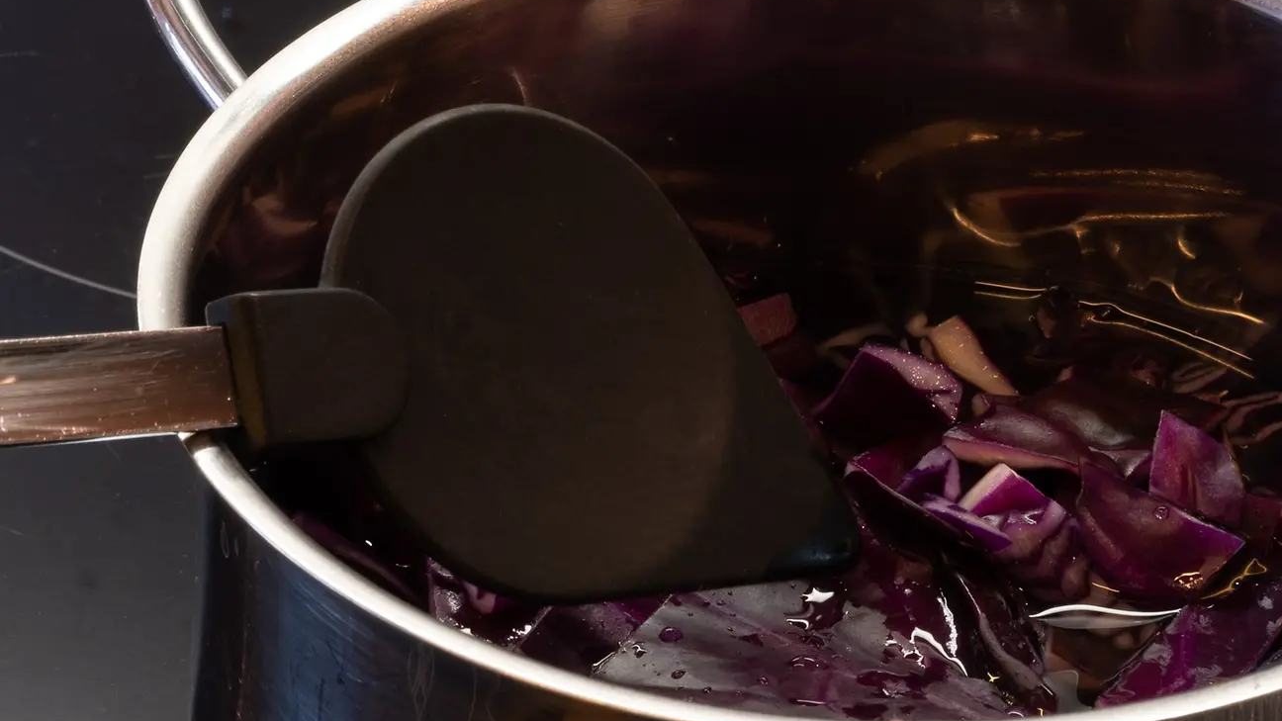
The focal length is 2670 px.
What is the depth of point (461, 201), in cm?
38.2
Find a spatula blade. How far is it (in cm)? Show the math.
Position in the image: (574, 371)
Edge pixels: (392, 143), (741, 581)
Size in the image = √((741 - 392)² + (581 - 143)²) = 560 px
Real size ≈ 8.1 cm
Distance = focal length · real size / size in the image = 2670 · 8.1 / 560 = 38.6 cm
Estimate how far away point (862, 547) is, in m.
0.421
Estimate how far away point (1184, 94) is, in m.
0.447
